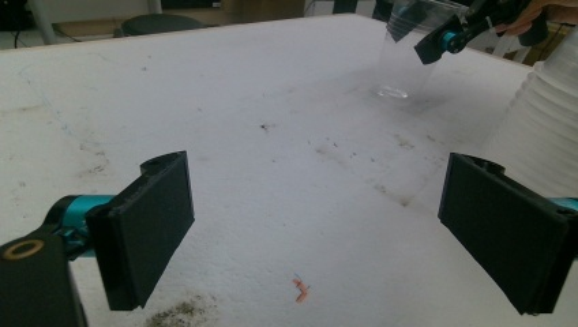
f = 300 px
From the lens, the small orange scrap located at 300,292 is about 0.134 metres away.
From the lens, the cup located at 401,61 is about 0.299 metres away.
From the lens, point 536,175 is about 0.144 metres away.
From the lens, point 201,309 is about 0.122 metres away.
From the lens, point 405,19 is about 0.273 metres away.
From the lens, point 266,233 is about 0.157 metres away.
